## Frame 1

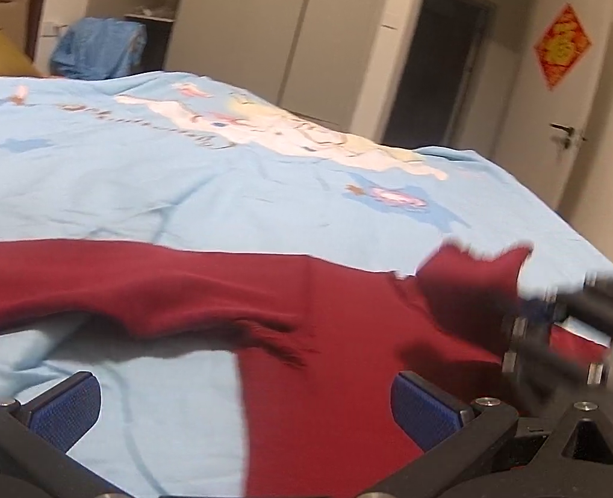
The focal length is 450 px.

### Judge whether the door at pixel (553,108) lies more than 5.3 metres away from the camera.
no

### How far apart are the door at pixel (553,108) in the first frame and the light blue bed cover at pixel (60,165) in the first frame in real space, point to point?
around 2.51 metres

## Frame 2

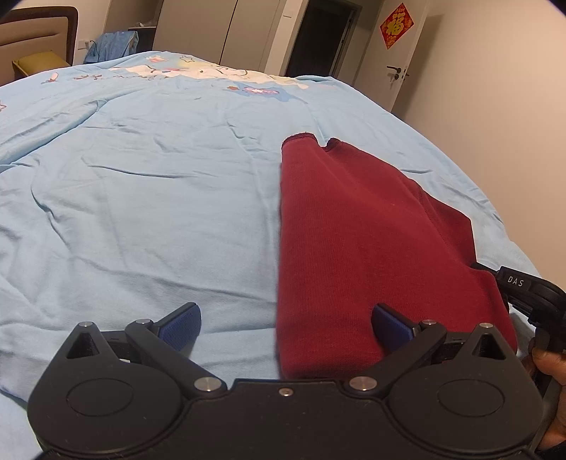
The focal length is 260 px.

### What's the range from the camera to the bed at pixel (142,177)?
around 0.23 metres

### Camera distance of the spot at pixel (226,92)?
around 0.64 metres

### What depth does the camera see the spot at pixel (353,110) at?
around 0.79 metres

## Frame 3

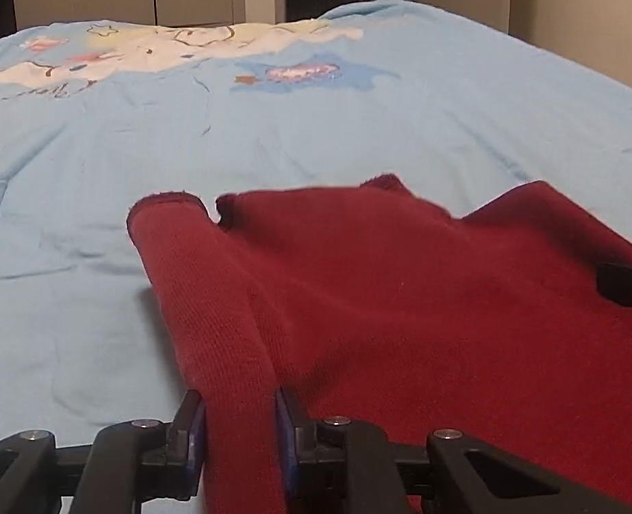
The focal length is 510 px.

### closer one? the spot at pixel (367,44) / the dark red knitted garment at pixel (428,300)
the dark red knitted garment at pixel (428,300)

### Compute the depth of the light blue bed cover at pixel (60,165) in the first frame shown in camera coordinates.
around 0.51 metres

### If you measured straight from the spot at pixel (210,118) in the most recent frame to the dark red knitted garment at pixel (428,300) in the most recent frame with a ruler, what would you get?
around 0.41 metres

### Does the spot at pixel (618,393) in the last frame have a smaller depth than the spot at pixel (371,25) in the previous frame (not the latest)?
yes

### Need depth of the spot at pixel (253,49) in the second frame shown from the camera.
around 2.20 metres

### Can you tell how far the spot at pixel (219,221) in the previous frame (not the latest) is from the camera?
around 0.21 metres

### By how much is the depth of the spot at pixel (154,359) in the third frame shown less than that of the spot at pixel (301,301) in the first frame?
0.15 metres

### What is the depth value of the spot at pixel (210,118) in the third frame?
around 0.56 metres

